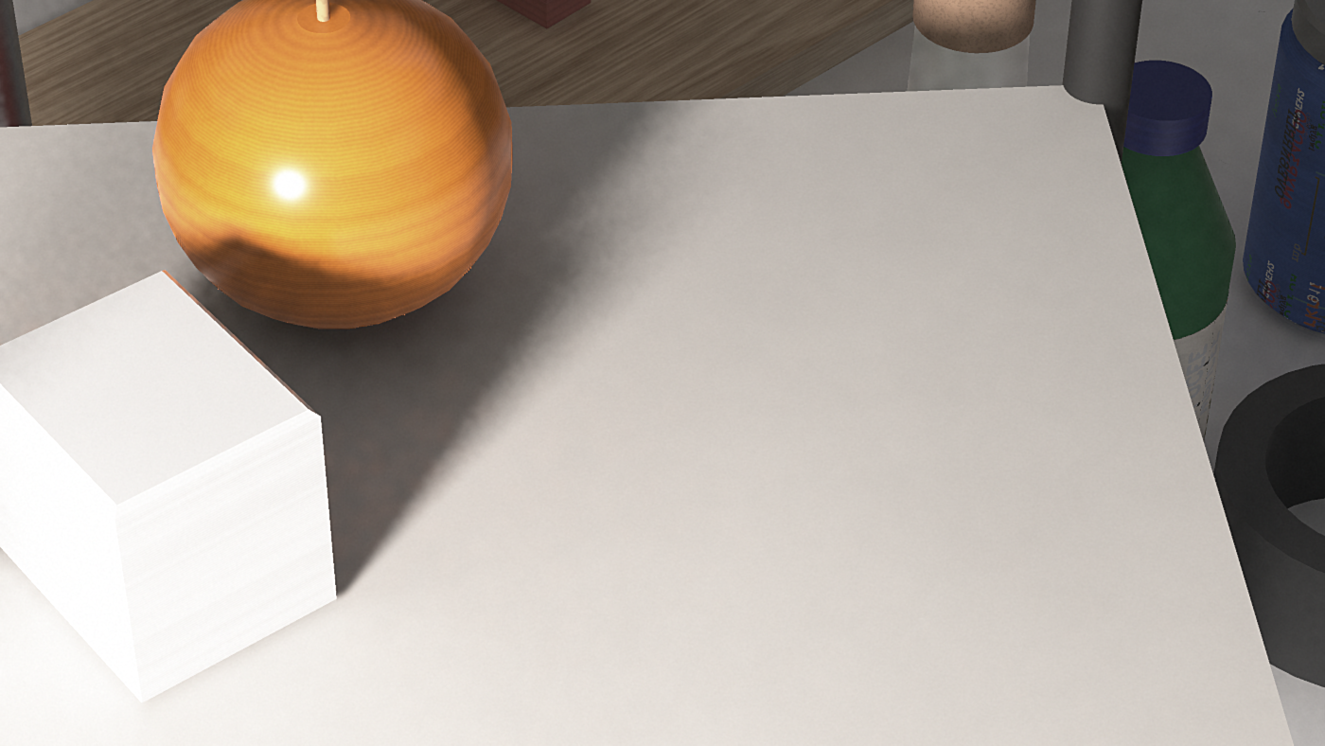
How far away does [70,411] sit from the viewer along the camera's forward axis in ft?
1.808

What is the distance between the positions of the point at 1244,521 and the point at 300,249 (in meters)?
0.469

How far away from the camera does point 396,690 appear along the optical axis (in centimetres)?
56.8

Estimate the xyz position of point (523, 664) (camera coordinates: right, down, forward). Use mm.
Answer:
(-25, 53, 573)

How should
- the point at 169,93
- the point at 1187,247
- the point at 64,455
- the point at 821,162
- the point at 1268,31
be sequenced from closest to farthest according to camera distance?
the point at 64,455 → the point at 169,93 → the point at 821,162 → the point at 1187,247 → the point at 1268,31

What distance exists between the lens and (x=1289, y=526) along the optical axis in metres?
0.990

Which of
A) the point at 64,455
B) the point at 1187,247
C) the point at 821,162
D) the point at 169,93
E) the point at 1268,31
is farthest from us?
the point at 1268,31

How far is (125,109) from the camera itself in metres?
1.199

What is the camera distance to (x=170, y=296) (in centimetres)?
57.4

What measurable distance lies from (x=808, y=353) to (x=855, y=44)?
63.0 cm

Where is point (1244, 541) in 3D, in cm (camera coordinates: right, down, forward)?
(18.3, 5.3, 99.6)

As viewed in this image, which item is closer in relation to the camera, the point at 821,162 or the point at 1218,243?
the point at 821,162

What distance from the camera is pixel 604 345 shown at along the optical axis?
25.14 inches

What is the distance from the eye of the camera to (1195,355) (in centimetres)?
97.3

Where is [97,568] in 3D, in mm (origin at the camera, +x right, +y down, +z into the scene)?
(-98, 34, 552)

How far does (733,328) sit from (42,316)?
14.0 cm

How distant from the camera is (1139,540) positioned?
598 millimetres

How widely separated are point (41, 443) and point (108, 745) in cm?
5.5

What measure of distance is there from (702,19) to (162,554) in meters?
0.727

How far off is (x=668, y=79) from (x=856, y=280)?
1.872 feet

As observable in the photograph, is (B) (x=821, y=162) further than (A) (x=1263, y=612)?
No

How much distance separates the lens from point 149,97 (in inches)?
47.44
